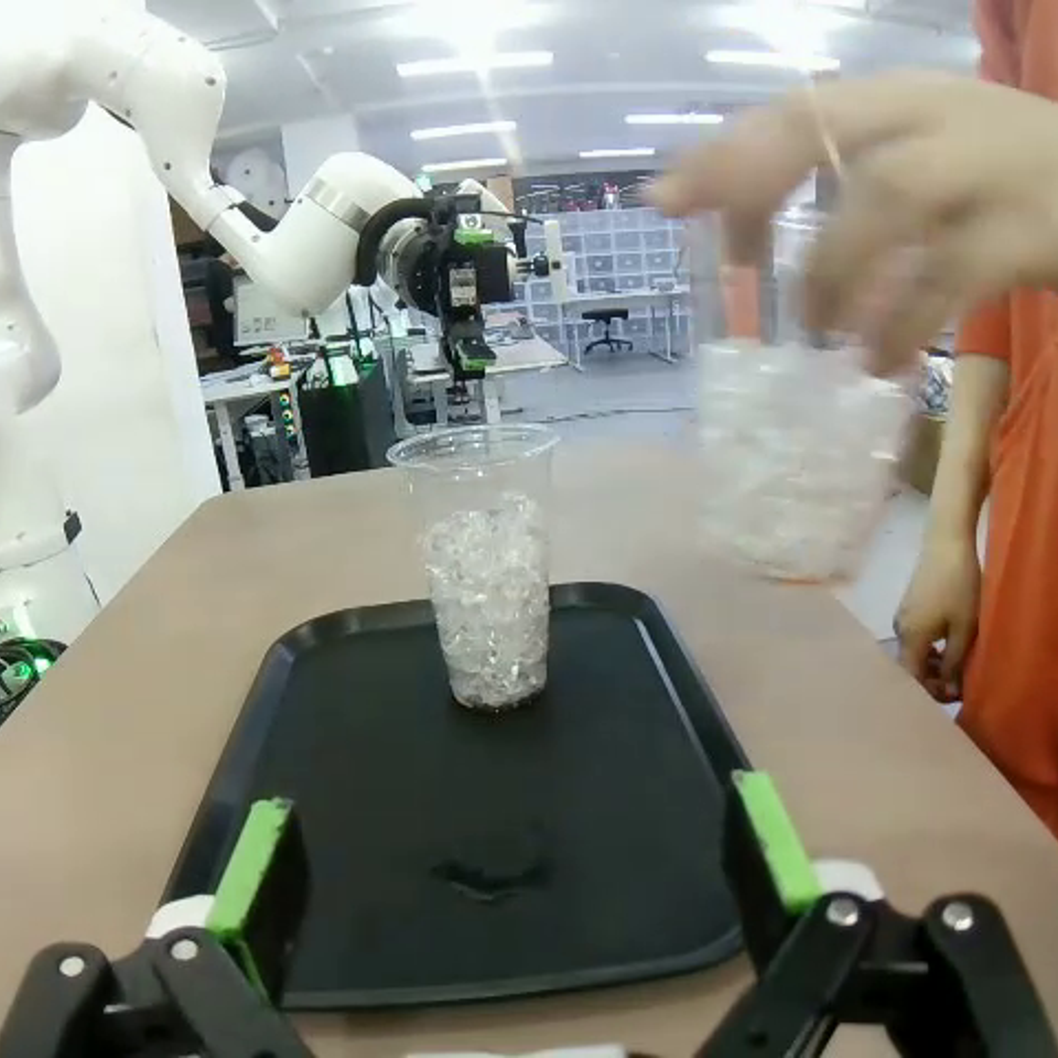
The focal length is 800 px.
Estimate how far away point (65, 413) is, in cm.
182.4
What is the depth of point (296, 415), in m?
3.268
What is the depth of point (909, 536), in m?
2.639
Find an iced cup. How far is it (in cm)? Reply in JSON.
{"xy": [479, 479], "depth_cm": 38.9}
